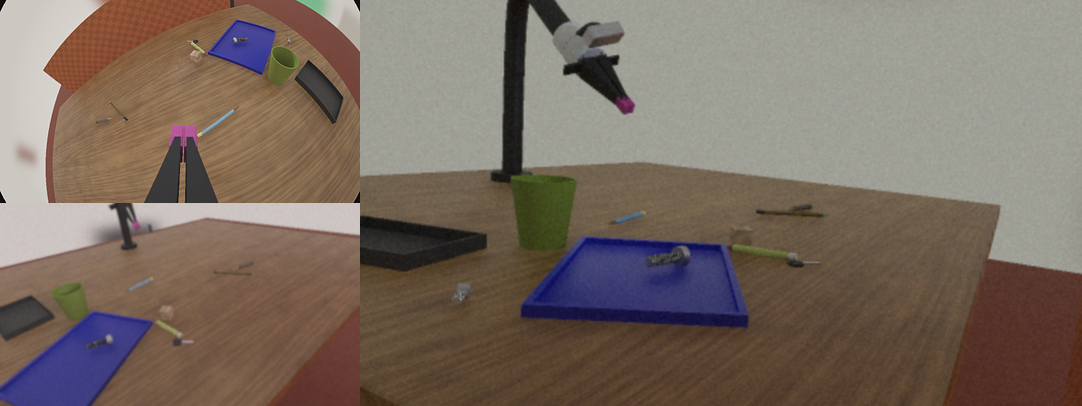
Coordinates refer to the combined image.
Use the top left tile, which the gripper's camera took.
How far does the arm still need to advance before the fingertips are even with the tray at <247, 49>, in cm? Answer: 30.2cm
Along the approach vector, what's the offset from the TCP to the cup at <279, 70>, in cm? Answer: 14.6cm
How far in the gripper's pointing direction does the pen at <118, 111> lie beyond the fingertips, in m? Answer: 0.242m
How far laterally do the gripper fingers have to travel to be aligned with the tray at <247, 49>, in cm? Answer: right 20.7cm
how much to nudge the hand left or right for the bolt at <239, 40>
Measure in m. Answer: right 0.185m
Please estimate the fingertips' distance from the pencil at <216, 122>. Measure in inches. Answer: 7.1in
